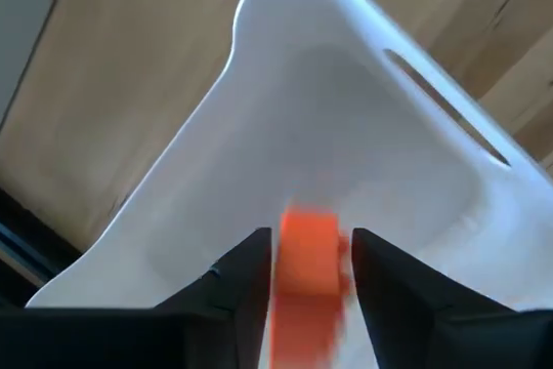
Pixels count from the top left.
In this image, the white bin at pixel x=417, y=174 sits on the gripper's right.
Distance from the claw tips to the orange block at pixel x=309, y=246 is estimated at 4 mm.
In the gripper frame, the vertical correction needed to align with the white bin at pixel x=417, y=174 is 2 mm up.
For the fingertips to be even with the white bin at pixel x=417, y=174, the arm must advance 70 mm.
